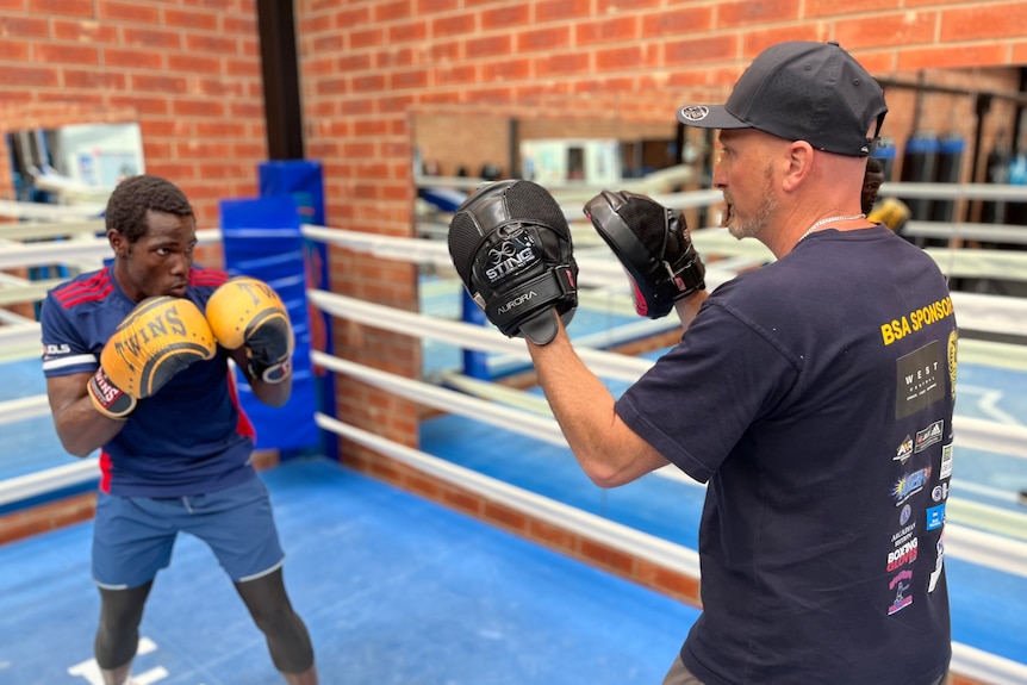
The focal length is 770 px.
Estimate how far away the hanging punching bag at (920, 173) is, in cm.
310.7
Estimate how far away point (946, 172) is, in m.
2.963
